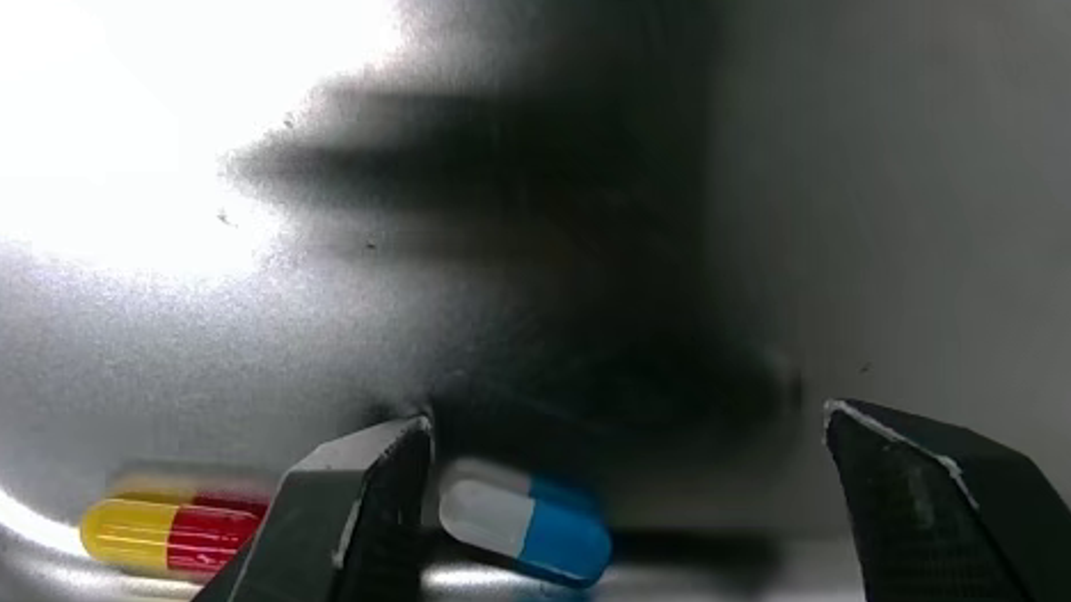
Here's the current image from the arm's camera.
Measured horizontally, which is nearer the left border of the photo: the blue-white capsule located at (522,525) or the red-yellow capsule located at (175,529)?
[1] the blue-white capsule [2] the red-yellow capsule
[2] the red-yellow capsule
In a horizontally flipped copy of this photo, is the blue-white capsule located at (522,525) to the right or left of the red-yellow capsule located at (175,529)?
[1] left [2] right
[1] left
